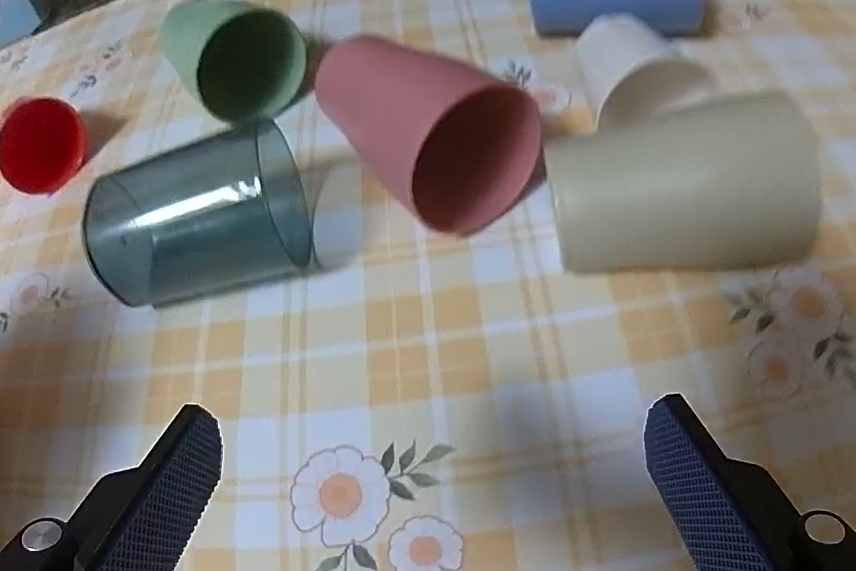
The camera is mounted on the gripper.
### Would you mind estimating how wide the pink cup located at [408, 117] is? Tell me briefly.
Roughly 6.2 cm.

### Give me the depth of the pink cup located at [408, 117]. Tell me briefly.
22.7 cm, roughly.

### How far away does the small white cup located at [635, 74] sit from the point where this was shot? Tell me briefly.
Roughly 23.9 cm.

